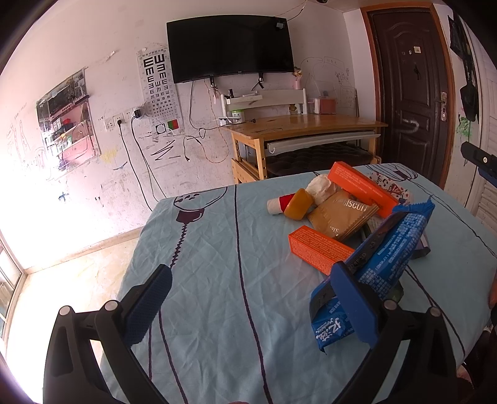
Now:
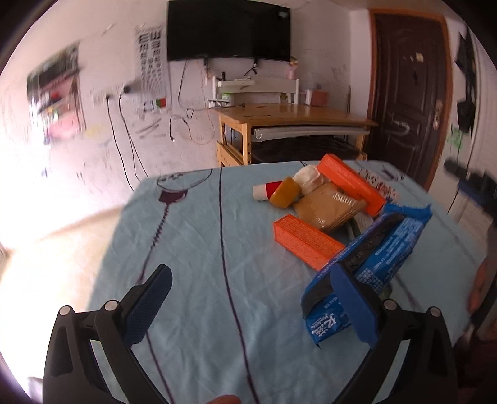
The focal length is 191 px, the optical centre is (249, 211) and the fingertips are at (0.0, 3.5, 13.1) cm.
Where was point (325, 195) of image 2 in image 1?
[337, 203]
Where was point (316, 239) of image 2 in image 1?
[330, 248]
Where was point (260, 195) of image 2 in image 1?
[274, 209]
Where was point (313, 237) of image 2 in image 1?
[326, 246]
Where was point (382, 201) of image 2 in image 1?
[394, 203]
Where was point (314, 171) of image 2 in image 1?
[325, 180]
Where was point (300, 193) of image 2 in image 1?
[313, 204]
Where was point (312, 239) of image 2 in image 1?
[326, 248]
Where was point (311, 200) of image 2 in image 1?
[324, 210]
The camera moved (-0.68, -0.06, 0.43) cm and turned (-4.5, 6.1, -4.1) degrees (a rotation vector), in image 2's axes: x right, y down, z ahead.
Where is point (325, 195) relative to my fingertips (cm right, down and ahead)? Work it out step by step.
Match in image 1: (337, 203)
Lens distortion: too large to triangulate
Depth by eye ≈ 19.8 cm
Right of the camera ≈ 8.3 cm
Down from the camera ≈ -1.8 cm
From the fingertips = (right, down, depth) - fingertips = (8.3, -1.8, 19.8) - (0.0, 3.5, 13.1) = (8.3, -5.3, 6.7) cm
Between the fingers? no
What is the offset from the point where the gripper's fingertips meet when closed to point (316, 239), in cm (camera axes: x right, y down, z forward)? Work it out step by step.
Match in image 1: (330, 248)
Lens distortion: too large to triangulate
Depth by eye ≈ 16.1 cm
Right of the camera ≈ 6.0 cm
Down from the camera ≈ 2.5 cm
From the fingertips = (right, down, depth) - fingertips = (6.0, 2.5, 16.1) - (0.0, 3.5, 13.1) = (6.0, -1.0, 3.0) cm
Between the fingers? no
